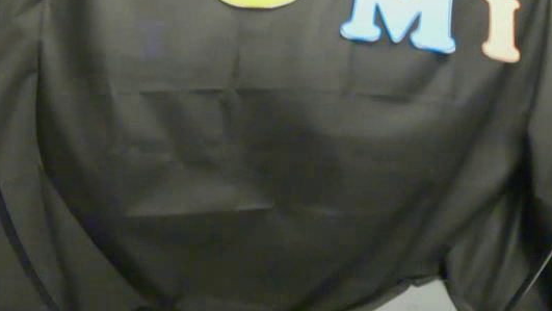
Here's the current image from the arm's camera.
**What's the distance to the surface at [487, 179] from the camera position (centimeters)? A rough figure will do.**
79 cm

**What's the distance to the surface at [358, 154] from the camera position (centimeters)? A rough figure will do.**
81 cm

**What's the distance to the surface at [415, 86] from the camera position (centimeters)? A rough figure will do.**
77 cm

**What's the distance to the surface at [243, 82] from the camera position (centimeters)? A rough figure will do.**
77 cm

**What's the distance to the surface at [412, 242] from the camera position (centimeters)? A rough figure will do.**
87 cm

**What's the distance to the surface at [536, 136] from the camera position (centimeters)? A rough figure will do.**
75 cm

